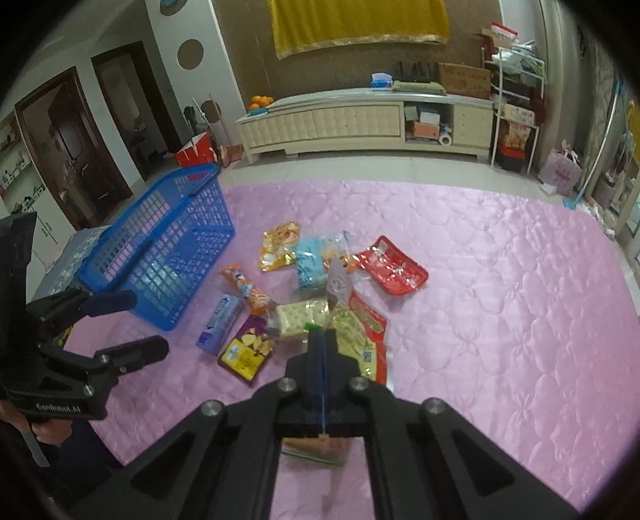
1. Which is further off, the spot at pixel (439, 281) or the spot at pixel (443, 206)?
spot at pixel (443, 206)
2. Tell me if the spot at pixel (481, 208) is nearer to the camera than 0.1 meters.
no
3. distance from camera to the red-and-yellow pouch at (360, 327)? In m, please. Number only.
0.15
4. Locate a pink cloth and estimate the distance from the camera (m).
(499, 300), 0.24 meters
